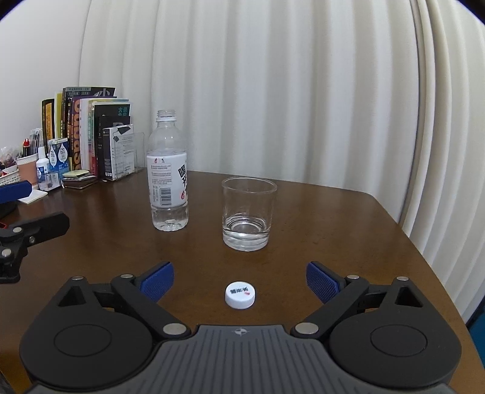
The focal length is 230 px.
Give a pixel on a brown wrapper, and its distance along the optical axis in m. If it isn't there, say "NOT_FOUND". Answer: NOT_FOUND
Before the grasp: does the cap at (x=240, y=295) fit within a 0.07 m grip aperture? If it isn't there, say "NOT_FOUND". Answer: Yes.
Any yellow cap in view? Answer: No.
